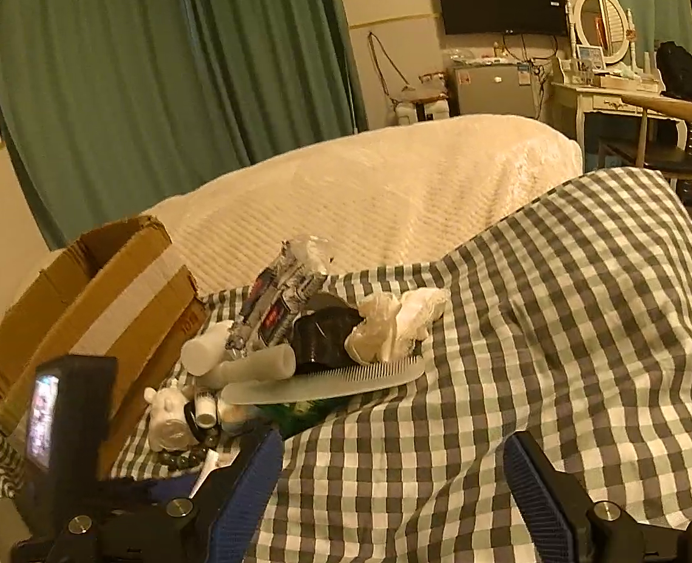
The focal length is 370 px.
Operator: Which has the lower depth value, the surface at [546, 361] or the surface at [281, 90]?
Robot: surface at [546, 361]
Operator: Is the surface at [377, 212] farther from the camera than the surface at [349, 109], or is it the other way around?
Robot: surface at [349, 109]
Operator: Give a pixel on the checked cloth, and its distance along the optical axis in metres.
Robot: [546, 315], 0.22 m
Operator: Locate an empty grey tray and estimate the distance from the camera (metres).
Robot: not visible
